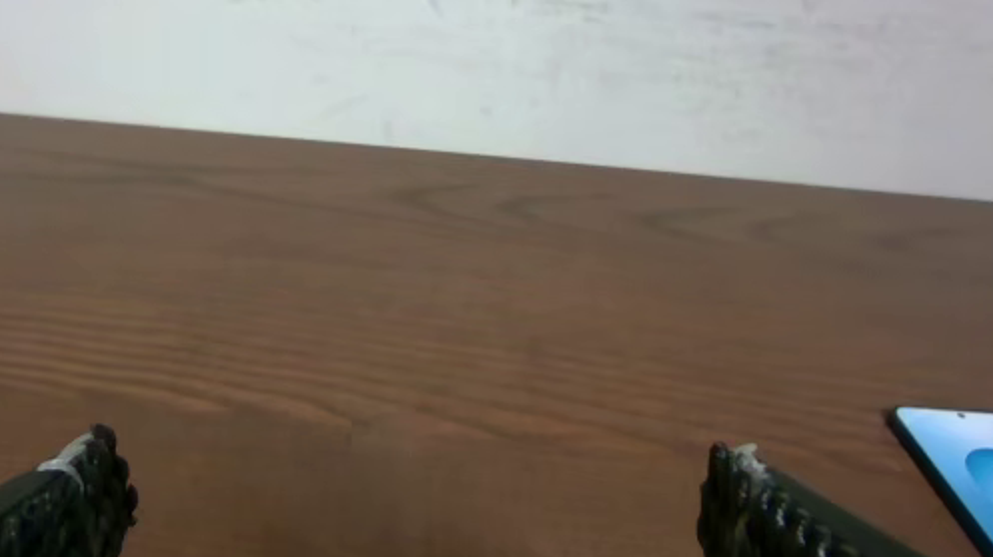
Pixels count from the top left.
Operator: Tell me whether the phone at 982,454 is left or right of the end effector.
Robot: right
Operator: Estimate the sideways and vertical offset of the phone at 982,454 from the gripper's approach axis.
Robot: right 28.0 cm, then down 15.7 cm
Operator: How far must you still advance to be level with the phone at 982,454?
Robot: 17.4 cm
